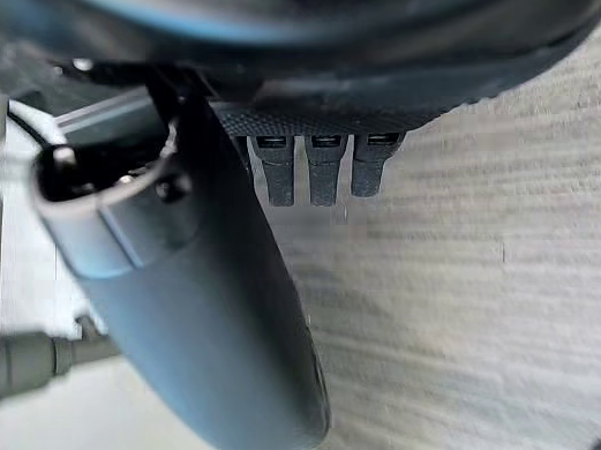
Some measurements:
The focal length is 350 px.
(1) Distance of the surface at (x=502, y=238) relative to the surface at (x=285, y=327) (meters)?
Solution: 0.594
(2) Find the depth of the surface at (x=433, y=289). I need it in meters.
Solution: 0.624
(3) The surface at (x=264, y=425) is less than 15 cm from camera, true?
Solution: Yes
